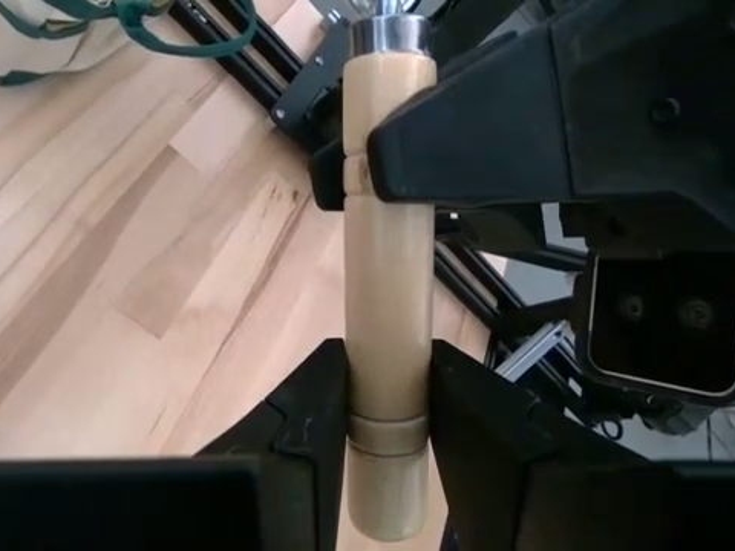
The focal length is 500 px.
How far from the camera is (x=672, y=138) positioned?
0.325ft

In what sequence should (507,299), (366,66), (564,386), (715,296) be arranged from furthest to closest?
1. (564,386)
2. (507,299)
3. (715,296)
4. (366,66)

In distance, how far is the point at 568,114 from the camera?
9.1 centimetres

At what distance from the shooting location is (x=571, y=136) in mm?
91

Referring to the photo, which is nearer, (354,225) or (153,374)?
(354,225)

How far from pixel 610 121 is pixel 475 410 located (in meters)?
0.060

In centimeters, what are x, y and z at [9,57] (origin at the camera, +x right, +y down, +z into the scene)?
(-24.0, -14.7, 31.9)

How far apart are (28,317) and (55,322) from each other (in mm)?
18

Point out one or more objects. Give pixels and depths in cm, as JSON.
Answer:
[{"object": "pale wooden handle", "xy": [388, 230], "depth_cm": 8.9}, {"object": "metal collar", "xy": [383, 28], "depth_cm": 8.5}]

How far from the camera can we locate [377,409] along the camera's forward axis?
0.094 meters

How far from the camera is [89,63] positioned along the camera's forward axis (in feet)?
1.223

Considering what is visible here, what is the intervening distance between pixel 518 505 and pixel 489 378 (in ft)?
0.083

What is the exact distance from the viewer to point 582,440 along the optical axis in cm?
6.4

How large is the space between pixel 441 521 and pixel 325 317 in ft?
0.882

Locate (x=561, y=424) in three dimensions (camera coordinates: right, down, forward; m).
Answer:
(0.026, 0.020, 0.068)

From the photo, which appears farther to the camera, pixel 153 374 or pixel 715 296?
pixel 153 374

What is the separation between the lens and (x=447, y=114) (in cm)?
8.4

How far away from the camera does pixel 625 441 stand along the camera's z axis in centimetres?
81.9
